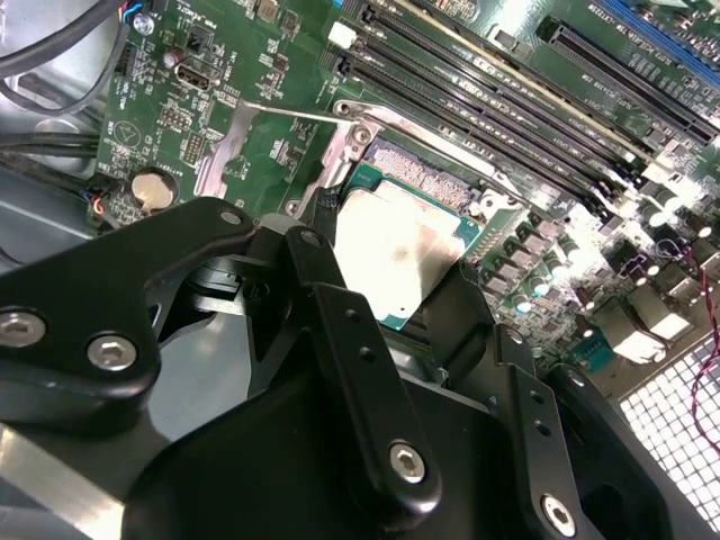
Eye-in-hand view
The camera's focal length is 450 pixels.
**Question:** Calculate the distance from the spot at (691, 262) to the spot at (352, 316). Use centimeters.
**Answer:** They're about 22.0 cm apart.

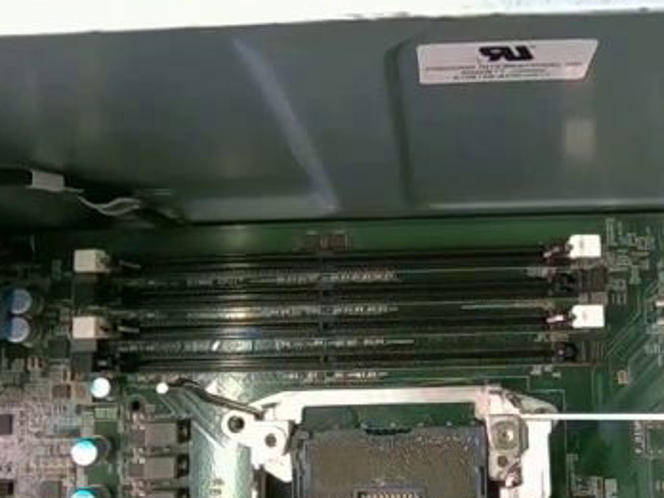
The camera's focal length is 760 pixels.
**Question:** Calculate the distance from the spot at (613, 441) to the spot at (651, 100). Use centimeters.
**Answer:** They're about 11.7 cm apart.

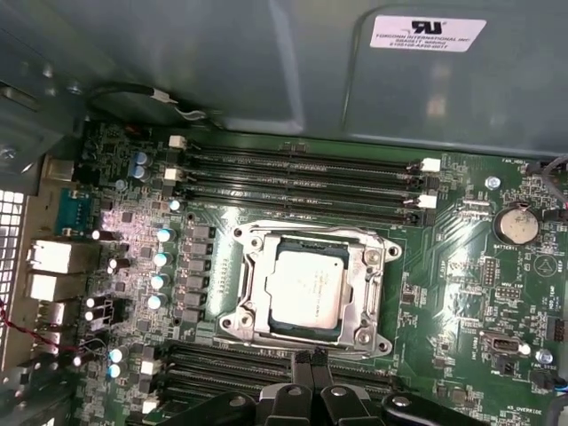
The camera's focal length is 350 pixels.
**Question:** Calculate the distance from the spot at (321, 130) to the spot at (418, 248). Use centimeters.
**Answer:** They're about 8.9 cm apart.

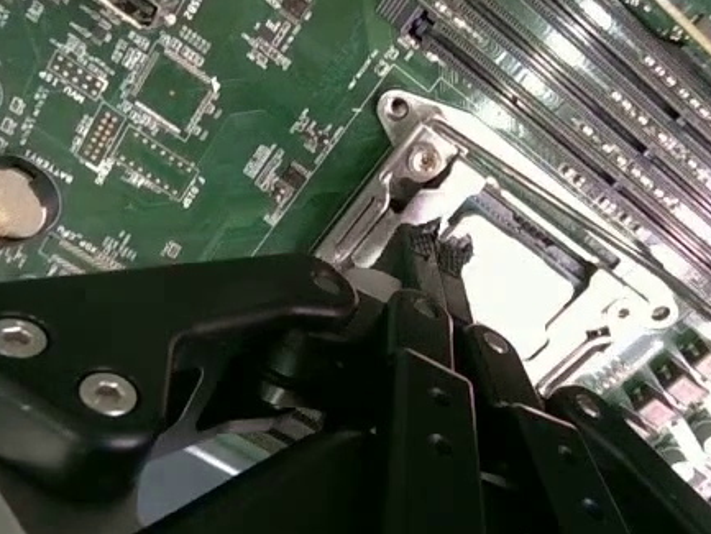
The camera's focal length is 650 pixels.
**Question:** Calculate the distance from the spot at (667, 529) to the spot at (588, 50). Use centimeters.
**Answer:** They're about 10.4 cm apart.

